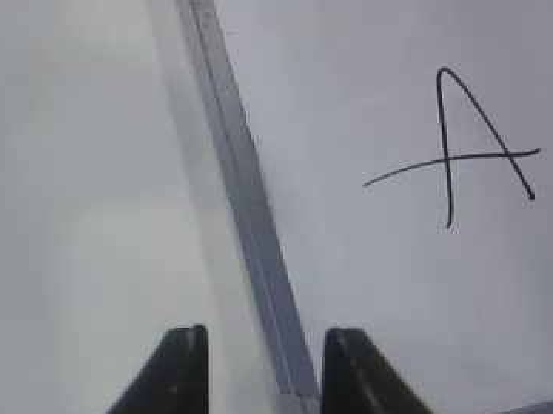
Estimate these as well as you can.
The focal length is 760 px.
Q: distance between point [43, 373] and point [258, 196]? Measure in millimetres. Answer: 131 mm
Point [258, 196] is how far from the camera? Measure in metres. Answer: 0.376 m
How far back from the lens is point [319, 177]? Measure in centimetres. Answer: 37.9 cm
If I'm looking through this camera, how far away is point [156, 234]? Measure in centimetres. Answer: 37.2 cm
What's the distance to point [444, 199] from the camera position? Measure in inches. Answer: 14.8 in
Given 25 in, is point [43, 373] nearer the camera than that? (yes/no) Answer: yes
